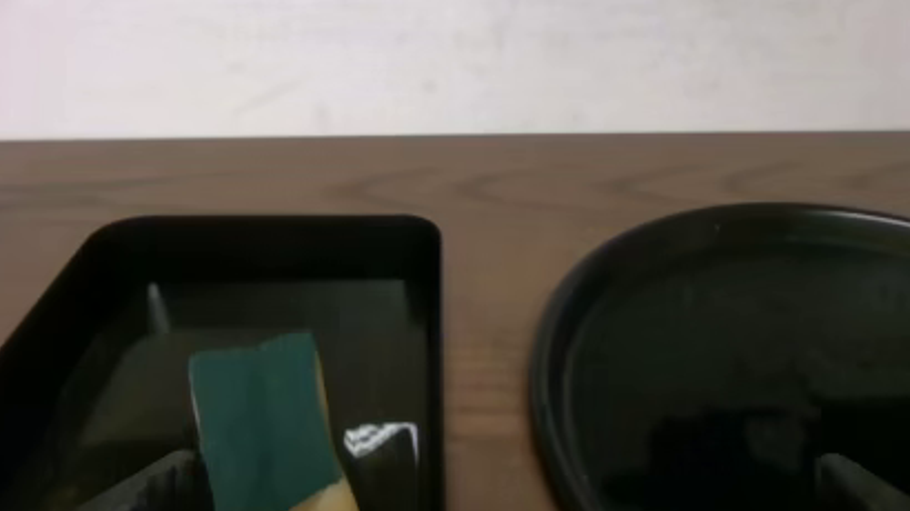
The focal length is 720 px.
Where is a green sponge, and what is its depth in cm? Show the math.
Position in the image: (267, 449)
Edges: (201, 441), (323, 416)
Size in the image = sqrt((323 - 201)^2 + (441 - 416)^2) = 125 px
True size: about 4.8 cm
Depth = focal length * true size / size in the image = 720 * 4.8 / 125 = 27.6 cm
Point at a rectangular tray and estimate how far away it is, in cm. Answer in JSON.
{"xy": [178, 287], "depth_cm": 41.1}
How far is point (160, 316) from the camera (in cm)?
38.7
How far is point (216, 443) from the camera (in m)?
0.288
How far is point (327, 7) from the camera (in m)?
0.559
